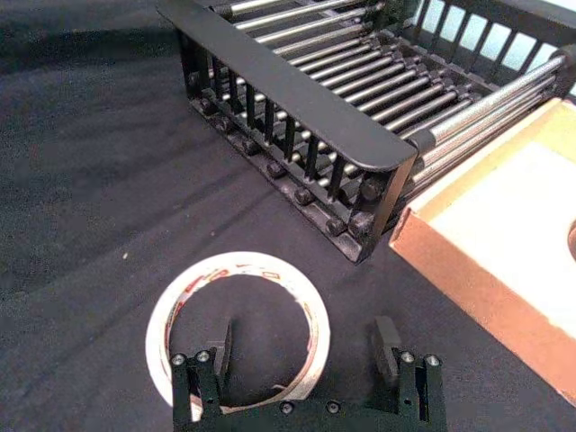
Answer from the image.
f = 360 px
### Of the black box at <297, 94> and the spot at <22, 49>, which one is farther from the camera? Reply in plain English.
the spot at <22, 49>

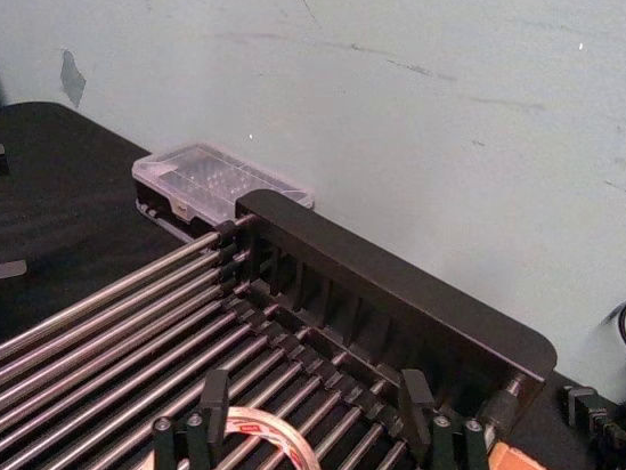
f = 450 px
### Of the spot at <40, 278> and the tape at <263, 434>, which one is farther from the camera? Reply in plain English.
the spot at <40, 278>

